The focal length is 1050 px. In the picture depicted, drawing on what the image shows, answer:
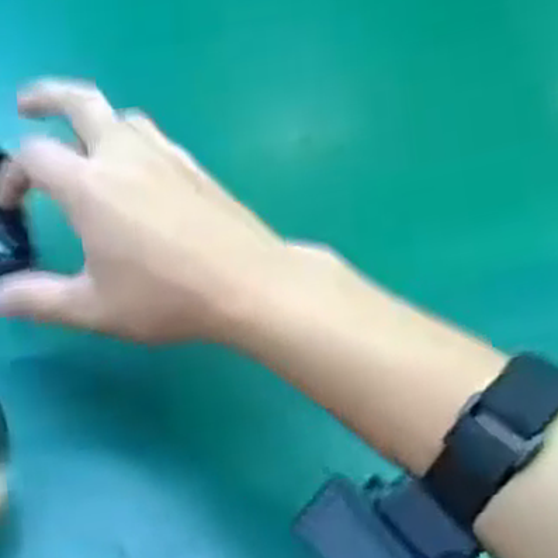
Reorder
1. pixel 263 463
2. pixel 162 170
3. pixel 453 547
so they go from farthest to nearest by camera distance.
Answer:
pixel 263 463 > pixel 162 170 > pixel 453 547

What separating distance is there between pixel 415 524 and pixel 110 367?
19.3cm

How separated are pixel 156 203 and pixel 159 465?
0.140 metres

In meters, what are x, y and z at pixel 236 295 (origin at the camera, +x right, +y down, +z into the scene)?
(-0.016, 0.006, 0.396)

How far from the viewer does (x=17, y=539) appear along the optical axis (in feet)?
1.570

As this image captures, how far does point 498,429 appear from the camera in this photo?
35.8 cm

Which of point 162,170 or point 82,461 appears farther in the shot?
point 82,461

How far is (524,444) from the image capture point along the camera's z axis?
0.356 metres

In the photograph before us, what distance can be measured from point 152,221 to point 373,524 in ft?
0.455

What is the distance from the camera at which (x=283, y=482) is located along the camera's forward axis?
48.5cm

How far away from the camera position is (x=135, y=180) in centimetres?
42.2

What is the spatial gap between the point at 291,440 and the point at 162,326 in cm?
11.1

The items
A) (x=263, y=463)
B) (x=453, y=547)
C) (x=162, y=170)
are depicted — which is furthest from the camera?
(x=263, y=463)

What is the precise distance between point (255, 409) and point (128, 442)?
6.1cm

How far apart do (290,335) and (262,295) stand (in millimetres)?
19

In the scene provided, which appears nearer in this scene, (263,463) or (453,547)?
(453,547)

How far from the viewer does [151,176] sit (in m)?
0.424

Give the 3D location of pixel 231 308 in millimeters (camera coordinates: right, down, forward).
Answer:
(-18, 11, 395)

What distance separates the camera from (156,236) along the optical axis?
0.407 metres

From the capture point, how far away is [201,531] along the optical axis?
48.6 cm

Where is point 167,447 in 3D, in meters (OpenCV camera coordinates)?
(-0.052, 0.078, 0.495)

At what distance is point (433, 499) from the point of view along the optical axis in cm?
36.2
